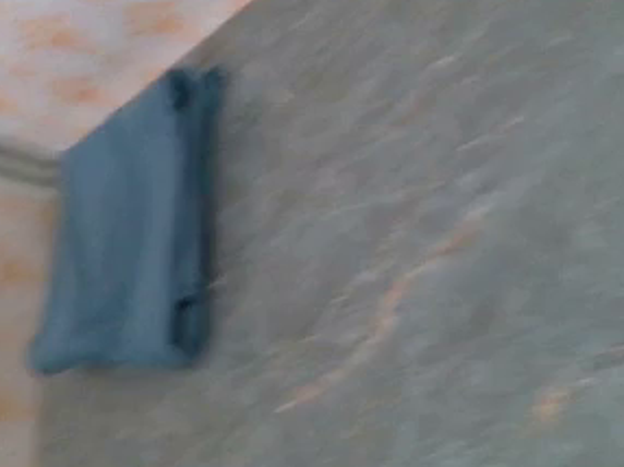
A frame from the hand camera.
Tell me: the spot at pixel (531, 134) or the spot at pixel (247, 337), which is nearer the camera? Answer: the spot at pixel (531, 134)
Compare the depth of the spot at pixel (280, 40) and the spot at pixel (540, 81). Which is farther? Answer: the spot at pixel (280, 40)
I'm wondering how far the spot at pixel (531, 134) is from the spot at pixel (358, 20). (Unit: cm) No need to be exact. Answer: 17 centimeters
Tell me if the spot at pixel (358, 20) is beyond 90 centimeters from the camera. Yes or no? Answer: no
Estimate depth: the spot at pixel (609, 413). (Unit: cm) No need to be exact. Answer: 37 centimeters
